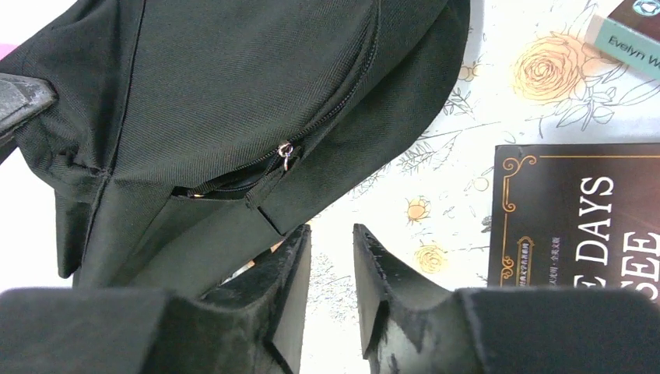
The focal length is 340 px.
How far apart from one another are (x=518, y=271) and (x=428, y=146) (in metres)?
0.100

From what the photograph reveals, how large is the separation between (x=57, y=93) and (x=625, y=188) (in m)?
0.306

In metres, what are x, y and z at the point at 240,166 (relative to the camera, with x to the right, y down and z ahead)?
(-0.048, -0.013, 0.175)

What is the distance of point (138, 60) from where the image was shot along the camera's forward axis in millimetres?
216

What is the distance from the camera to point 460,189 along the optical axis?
0.228m

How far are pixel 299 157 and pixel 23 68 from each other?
16.4 centimetres

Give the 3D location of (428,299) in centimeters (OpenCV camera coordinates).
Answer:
(2.0, 2.3, 7.1)

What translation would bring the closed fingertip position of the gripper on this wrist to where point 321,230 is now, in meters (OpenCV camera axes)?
(-0.009, 0.016, 0.148)

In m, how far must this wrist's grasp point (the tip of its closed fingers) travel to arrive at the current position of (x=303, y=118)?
0.053

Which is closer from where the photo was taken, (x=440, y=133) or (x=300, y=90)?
(x=300, y=90)

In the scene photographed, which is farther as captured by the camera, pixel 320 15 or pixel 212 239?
pixel 212 239

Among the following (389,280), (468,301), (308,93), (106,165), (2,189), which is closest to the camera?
(468,301)

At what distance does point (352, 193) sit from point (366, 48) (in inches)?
5.84

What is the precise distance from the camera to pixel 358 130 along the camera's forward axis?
0.203 meters

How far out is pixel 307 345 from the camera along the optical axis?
30.4 centimetres

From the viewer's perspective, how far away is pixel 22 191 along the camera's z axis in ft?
2.050

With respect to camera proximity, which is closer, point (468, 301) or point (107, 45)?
point (468, 301)

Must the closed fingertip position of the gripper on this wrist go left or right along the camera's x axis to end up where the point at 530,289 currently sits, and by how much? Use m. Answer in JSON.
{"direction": "right", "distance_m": 0.021}

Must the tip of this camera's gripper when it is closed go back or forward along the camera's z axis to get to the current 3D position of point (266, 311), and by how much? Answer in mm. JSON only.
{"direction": "back", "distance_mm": 87}

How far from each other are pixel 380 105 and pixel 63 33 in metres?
0.198

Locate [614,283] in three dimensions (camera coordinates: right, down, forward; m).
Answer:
(0.143, 0.047, 0.169)

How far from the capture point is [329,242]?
0.959 feet

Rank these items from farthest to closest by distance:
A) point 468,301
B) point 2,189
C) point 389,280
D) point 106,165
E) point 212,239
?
point 2,189 → point 212,239 → point 106,165 → point 389,280 → point 468,301

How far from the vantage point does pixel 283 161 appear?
173 mm

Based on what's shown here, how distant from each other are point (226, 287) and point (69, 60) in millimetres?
199

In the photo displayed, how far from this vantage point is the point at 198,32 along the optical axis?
20.6cm

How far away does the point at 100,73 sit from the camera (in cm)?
20.2
